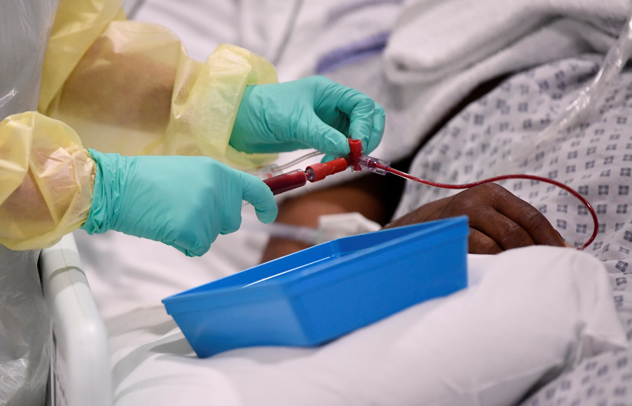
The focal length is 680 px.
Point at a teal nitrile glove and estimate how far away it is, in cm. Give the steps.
Position in the image: (172, 198)
Opposite edges: (93, 195), (275, 204)
Apparent size = √((275 − 93)² + (204 − 195)²) = 182 px
Physical size ≈ 15.5 cm
Distance = focal length × physical size ÷ apparent size = 680 × 15.5 ÷ 182 = 57.9 cm
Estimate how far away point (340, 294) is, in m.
0.475
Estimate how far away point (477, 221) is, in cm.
62.3
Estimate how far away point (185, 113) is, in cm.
70.2
